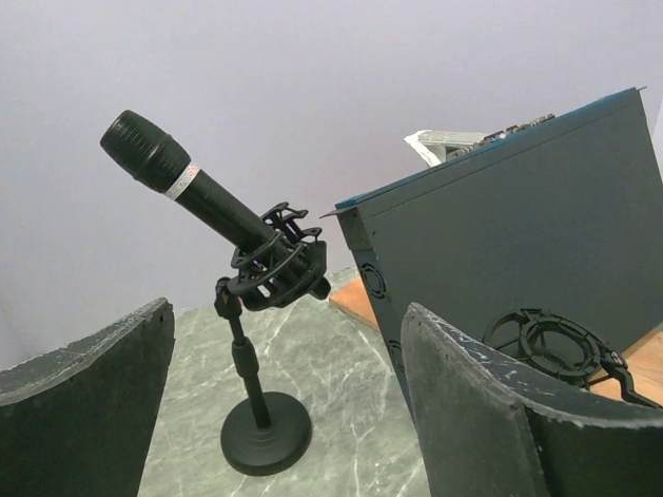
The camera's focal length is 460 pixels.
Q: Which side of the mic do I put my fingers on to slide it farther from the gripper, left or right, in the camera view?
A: right
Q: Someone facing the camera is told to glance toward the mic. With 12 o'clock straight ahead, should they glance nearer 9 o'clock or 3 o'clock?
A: 3 o'clock
